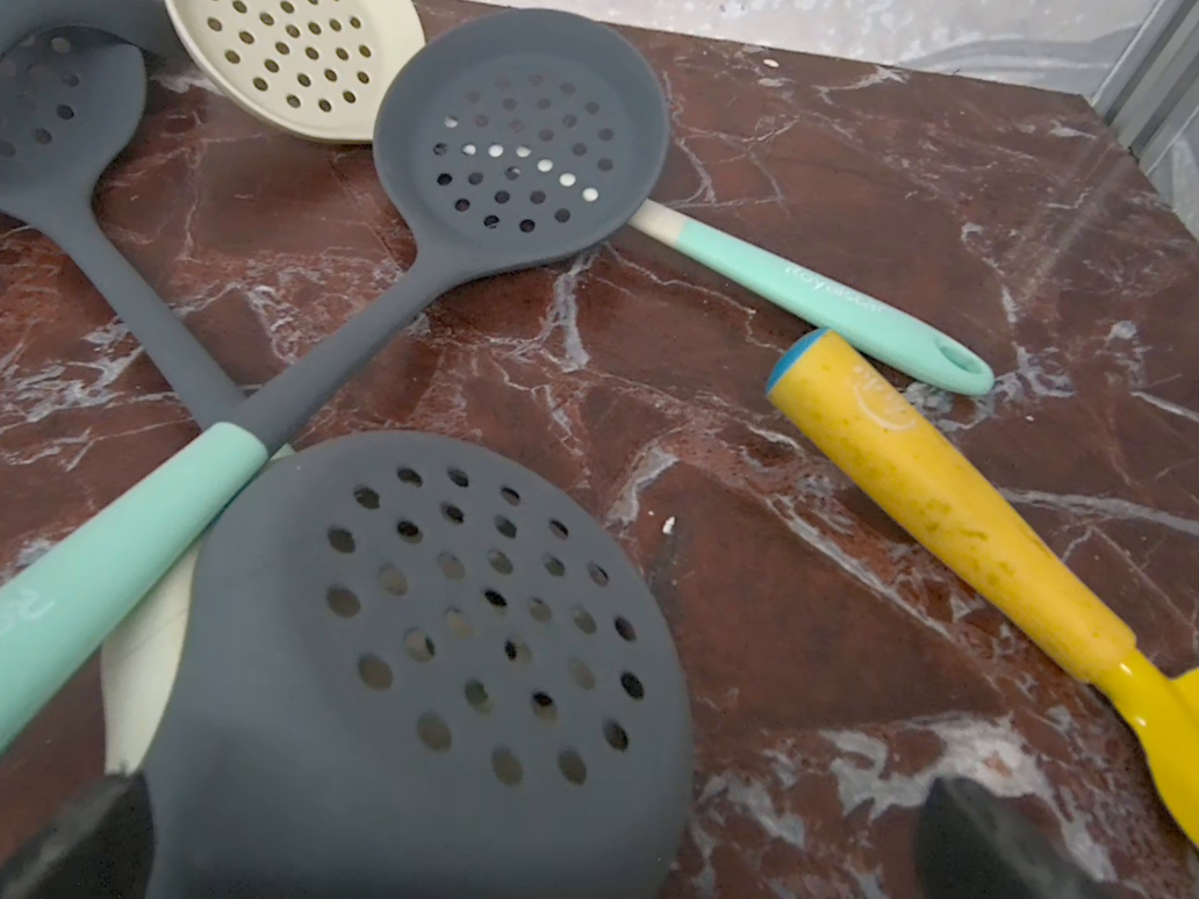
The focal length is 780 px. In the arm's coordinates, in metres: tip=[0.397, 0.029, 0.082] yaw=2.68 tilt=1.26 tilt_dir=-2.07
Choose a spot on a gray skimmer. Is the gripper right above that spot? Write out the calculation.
Gray skimmer: pixel (430, 627)
Spot straight below the gripper: (510, 879)
Error right in the picture ≈ -0.015 m
Error up in the picture ≈ 0.035 m
Picture right, in the arm's axes = (cos(yaw), sin(yaw)) = (cos(2.68), sin(2.68)) = (-0.895, 0.445)
Picture up, in the arm's axes = (-sin(yaw), cos(yaw)) = (-0.445, -0.895)
Move = error right * picture right + error up * picture up = -0.015 * (-0.895, 0.445) + 0.035 * (-0.445, -0.895) = (-0.002, -0.038) m
New position = tip + move = (0.397, 0.029) + (-0.002, -0.038) = (0.395, -0.009) m
Distance to move = sqrt((-0.002)^2 + (-0.038)^2) = 0.038 m
Lined up (within 0.02 m)? 0.038 >= 0.02, so no
